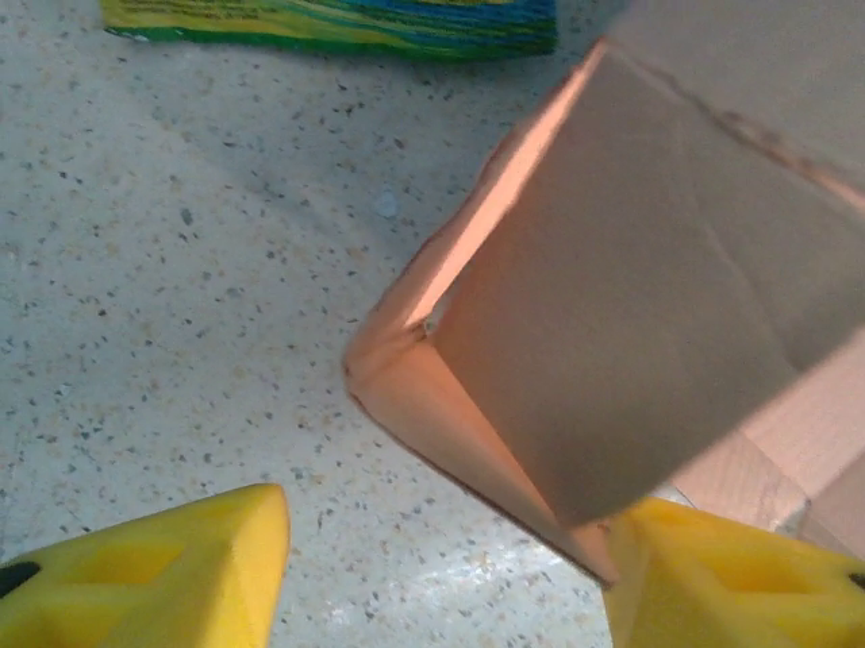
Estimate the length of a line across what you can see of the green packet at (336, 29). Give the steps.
Actual size ~ 13.4 cm
Endpoints: (107, 29), (556, 29)
Size in the image = 556 - 107 = 449 px
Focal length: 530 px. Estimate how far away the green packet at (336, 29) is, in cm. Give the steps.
Distance from the camera = focal length * actual size / size in the image = 530 * 13.4 / 449 = 15.8 cm
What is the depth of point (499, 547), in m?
0.171
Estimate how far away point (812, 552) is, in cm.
6.7
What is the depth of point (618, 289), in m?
0.058
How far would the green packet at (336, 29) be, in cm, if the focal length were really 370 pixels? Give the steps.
Distance from the camera = focal length * actual size / size in the image = 370 * 13.4 / 449 = 11.0 cm
